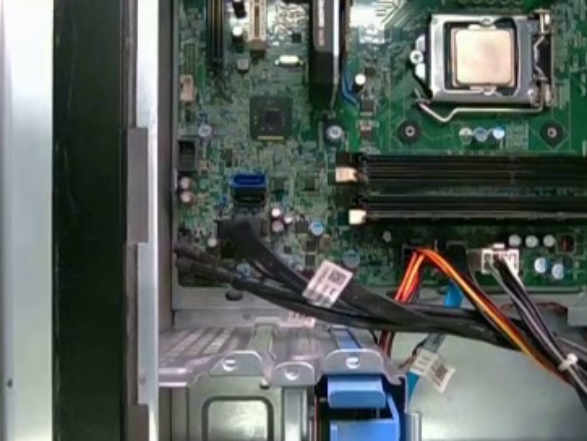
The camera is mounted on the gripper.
What is the distance between the camera and the spot at [271, 393]? (Unit: cm)
34.1 cm from the camera.
distance from camera to the spot at [427, 179]? (Unit: cm)
Somewhere near 32.3 cm.
Estimate the distance that separates the spot at [407, 219] and the spot at [386, 393]. (Unit: cm)
Around 13.7 cm.
Estimate the camera's range to the spot at [304, 196]. (Unit: cm)
About 33.0 cm from the camera.
Along the viewing direction, how far away is the spot at [407, 219]? (Unit: cm)
31.8 cm, roughly.
Could you estimate how far the spot at [386, 393] is from the camera? (Unit: cm)
Estimated at 19.5 cm.
